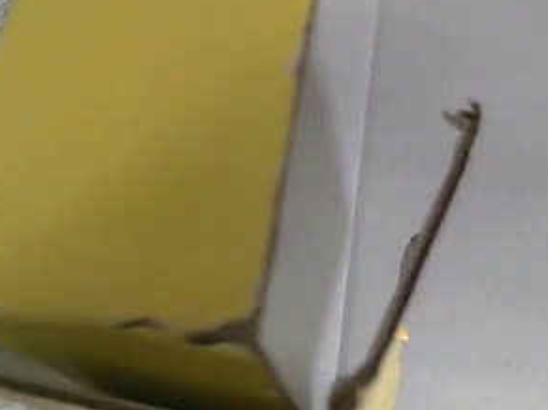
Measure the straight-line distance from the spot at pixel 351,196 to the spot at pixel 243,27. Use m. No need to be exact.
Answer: Around 0.16 m, point to point.
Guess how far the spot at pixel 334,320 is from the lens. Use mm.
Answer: I'd estimate 199 mm.
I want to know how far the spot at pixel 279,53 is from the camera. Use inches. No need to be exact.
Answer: Roughly 2 in from the viewpoint.
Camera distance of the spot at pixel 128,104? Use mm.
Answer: That's 62 mm.
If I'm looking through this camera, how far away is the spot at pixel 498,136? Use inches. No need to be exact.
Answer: Looks like 9 in.
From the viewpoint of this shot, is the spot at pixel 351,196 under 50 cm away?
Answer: Yes
